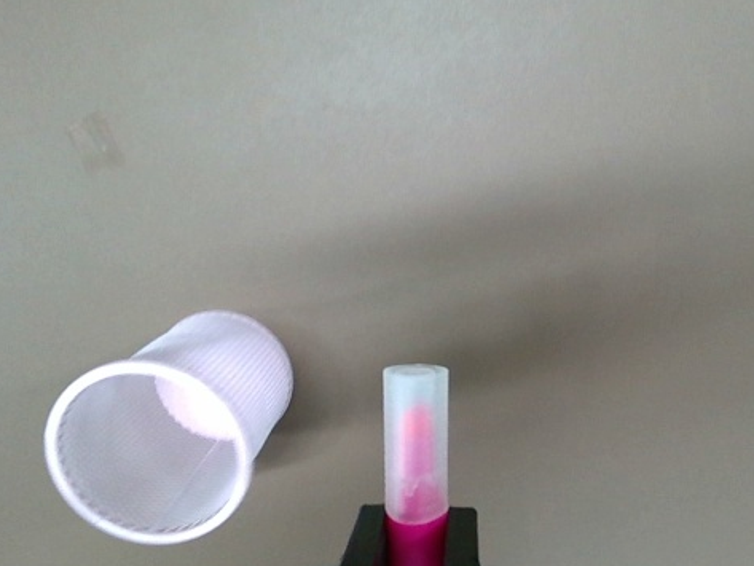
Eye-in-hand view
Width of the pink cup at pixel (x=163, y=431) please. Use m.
0.087
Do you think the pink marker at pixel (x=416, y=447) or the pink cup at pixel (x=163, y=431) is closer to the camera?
pink marker
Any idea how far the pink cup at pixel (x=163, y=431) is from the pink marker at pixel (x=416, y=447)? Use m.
0.269
